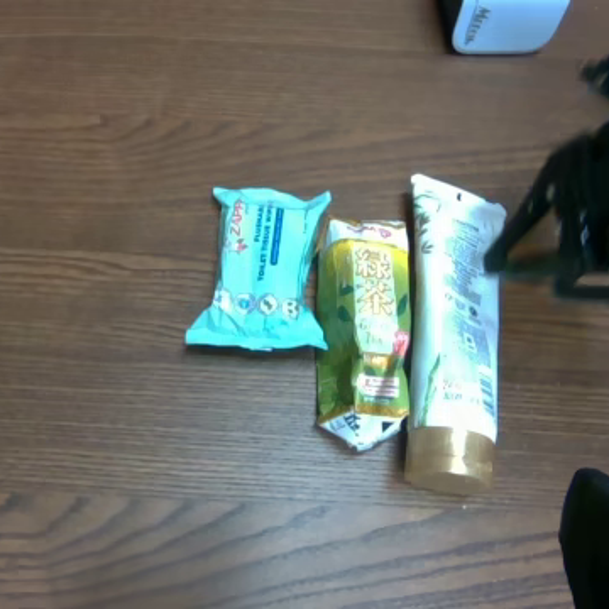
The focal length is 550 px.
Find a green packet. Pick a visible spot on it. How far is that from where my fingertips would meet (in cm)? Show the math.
Where the fingertips would meet: at (259, 500), depth ≈ 9.5 cm
Green packet: at (361, 301), depth ≈ 32.3 cm
Forward = object depth - fingertip depth = 32.3 - 9.5 = 22.8 cm
Right of the fingertips ≈ 5.8 cm
Down from the fingertips ≈ -3.6 cm
Total distance = √(forward² + right² + down²) = √(22.8² + 5.8² + (-3.6)²) = 23.8 cm
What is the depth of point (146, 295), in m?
0.374
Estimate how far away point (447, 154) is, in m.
0.432
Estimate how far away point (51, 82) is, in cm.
44.7
